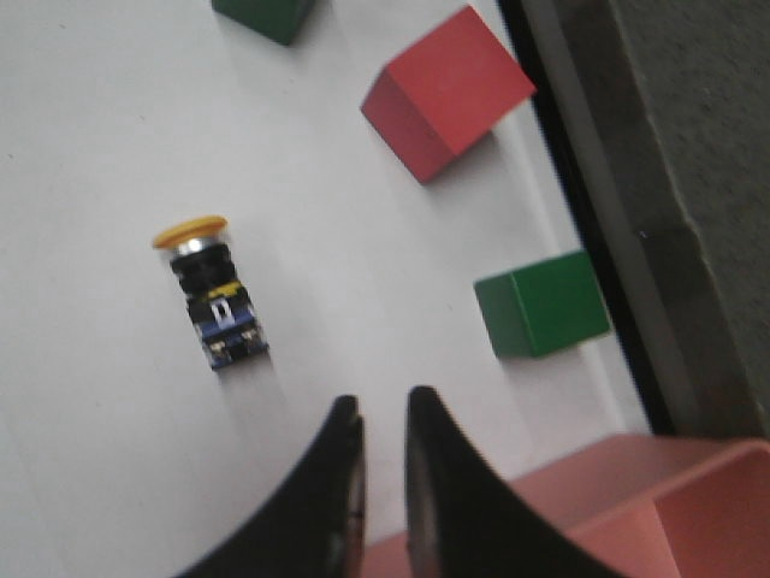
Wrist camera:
[request] Would the green cube near (542, 307) go between two walls 130 millimetres apart?
[reply] yep
